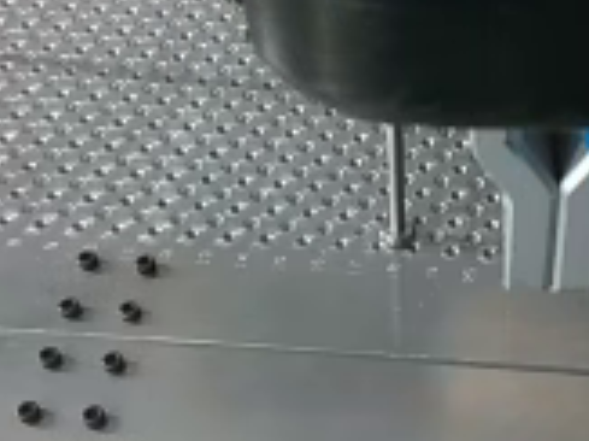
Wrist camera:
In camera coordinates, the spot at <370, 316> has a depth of 558 millimeters.
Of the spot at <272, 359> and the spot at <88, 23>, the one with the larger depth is the spot at <88, 23>.
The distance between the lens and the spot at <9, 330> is 574 millimeters.
